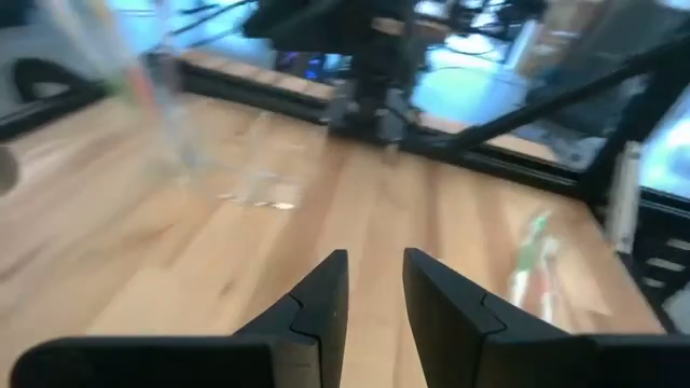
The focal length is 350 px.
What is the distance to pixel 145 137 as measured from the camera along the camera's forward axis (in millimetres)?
438

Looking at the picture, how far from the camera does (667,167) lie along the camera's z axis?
9.315 ft

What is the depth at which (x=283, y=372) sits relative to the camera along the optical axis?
3.6 centimetres

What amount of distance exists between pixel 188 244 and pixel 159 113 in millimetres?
133

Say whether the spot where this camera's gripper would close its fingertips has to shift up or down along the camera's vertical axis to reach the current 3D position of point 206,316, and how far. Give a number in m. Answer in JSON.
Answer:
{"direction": "down", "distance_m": 0.073}

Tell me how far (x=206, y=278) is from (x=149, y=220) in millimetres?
93

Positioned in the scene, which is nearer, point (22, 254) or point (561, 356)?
point (561, 356)

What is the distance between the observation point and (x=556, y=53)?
236.0cm

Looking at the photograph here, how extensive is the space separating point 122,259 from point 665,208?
723 millimetres

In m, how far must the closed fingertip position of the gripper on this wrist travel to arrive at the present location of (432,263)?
0.021

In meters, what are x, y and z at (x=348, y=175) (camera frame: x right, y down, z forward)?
(0.002, -0.029, 0.463)

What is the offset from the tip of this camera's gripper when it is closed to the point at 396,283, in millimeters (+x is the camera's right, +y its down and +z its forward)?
(36, 63, 223)

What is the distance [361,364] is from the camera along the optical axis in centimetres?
26.3

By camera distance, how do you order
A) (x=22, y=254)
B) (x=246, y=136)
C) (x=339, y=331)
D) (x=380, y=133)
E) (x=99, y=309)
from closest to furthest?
(x=339, y=331), (x=99, y=309), (x=22, y=254), (x=246, y=136), (x=380, y=133)

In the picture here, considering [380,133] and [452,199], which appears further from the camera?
[380,133]

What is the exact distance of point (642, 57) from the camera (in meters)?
0.423

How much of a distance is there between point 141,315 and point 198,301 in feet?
0.132

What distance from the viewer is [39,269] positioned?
0.269 m

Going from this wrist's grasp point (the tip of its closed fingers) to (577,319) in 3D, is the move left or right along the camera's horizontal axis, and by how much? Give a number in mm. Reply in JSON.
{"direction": "right", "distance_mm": 218}

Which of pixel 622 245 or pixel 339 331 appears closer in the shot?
pixel 339 331

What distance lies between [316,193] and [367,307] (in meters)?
0.162

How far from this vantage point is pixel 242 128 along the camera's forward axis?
1.642ft

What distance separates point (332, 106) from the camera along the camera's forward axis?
55.2cm

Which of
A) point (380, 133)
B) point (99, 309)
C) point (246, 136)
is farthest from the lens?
point (380, 133)

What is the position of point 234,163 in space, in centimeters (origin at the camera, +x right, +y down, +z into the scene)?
(-14.0, -4.2, 43.2)

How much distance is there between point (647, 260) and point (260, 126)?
0.654m

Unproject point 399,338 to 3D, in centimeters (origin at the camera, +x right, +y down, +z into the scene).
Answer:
(4.3, 11.6, 28.6)
